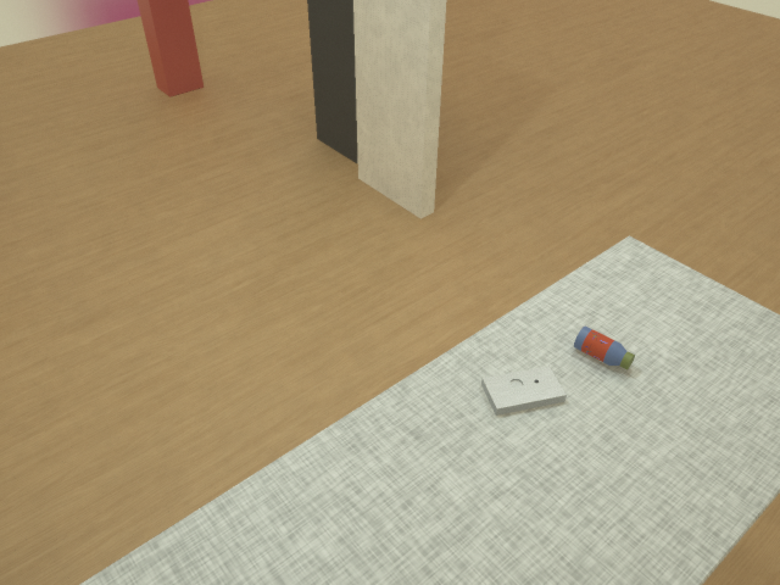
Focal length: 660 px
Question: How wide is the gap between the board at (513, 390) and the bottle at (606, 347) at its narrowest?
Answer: 7 cm

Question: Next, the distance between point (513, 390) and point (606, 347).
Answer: 19 cm

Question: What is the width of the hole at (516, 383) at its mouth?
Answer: 2 cm

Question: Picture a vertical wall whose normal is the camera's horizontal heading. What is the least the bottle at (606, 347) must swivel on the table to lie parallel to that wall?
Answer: 40 deg

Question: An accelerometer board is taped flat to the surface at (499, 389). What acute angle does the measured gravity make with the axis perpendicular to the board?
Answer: 0 deg

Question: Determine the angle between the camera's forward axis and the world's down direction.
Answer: 50 deg

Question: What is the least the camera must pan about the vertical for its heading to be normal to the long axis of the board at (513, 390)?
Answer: 14 deg

